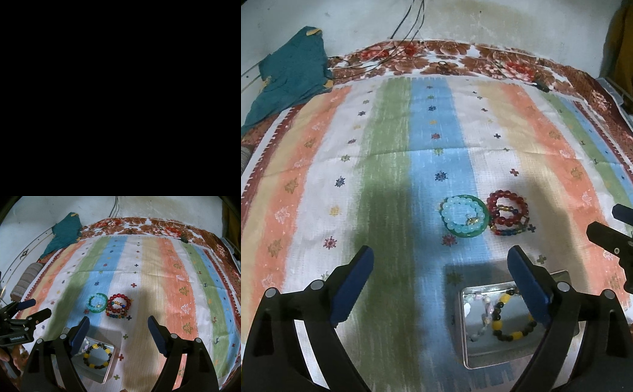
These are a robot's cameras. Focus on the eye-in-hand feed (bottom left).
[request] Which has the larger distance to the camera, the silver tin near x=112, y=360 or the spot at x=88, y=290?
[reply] The spot at x=88, y=290.
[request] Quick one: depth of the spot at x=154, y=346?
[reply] ~20 centimetres.
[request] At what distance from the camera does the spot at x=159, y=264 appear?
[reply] ~36 centimetres.
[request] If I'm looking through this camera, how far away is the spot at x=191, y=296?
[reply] ~26 centimetres.
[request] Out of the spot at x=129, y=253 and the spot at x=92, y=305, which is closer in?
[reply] The spot at x=92, y=305.
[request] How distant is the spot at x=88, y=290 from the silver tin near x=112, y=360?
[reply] ~25 centimetres.
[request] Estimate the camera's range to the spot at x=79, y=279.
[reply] ~38 centimetres.
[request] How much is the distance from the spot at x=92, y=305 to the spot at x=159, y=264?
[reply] ~32 centimetres.
